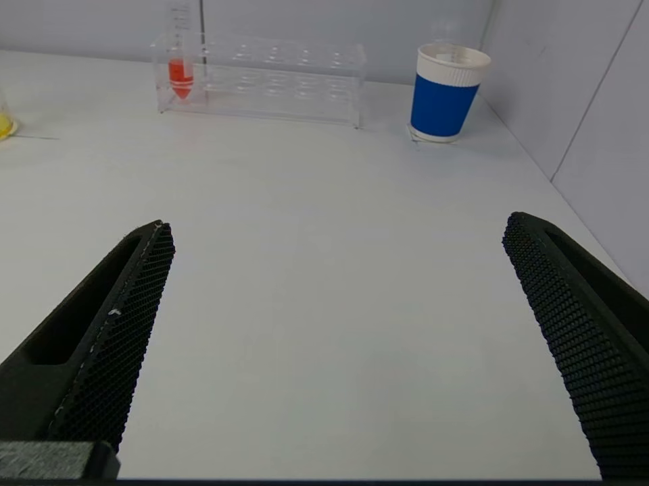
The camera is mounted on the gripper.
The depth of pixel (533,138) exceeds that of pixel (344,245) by 16.3cm.
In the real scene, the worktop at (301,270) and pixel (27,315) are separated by 17.7cm, point to point.
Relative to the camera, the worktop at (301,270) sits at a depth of 31.8cm.
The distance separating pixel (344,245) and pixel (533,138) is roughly 30.0cm.
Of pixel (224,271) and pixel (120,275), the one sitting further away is pixel (224,271).
